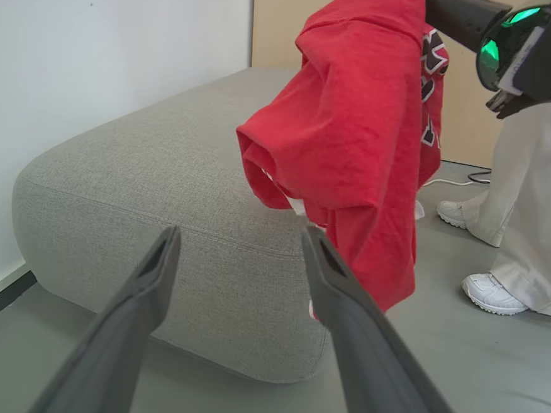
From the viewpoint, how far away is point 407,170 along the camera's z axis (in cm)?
18.5

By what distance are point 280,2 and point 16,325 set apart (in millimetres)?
1306

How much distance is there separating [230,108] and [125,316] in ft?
2.105

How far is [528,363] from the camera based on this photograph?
1.999ft

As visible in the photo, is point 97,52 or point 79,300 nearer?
point 79,300

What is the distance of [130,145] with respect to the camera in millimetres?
475

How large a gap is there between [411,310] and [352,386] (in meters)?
0.713

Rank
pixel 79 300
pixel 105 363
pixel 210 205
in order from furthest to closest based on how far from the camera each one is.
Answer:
pixel 79 300 > pixel 210 205 > pixel 105 363

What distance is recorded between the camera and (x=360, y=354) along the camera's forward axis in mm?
71

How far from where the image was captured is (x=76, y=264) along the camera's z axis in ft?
1.381

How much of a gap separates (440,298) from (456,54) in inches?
38.47

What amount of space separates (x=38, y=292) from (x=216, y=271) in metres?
0.515

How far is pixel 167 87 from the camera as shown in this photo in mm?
917

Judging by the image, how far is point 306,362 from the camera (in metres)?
0.396

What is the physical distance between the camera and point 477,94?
1.294 m

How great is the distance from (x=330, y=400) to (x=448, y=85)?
1271mm

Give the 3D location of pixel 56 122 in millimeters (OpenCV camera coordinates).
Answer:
(-463, -182, 598)

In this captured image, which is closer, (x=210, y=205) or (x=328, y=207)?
(x=328, y=207)

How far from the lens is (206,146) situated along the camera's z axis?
491 millimetres

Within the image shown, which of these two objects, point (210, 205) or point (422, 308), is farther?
point (422, 308)

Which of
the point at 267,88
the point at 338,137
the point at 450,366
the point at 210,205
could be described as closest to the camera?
the point at 338,137

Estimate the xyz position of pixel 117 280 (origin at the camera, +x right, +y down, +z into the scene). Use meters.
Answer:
(-0.226, 0.105, 0.406)

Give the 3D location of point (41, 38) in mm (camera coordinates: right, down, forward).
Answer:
(-444, -325, 532)
